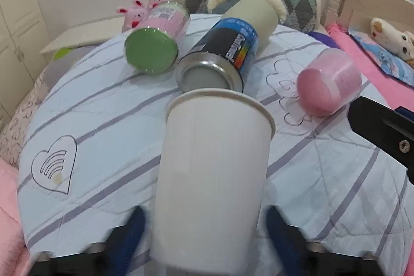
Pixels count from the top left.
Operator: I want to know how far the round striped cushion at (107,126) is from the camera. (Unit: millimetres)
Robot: ~174 millimetres
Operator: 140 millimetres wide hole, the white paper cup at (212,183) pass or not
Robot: Yes
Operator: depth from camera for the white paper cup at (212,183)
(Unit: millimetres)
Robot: ~88 millimetres
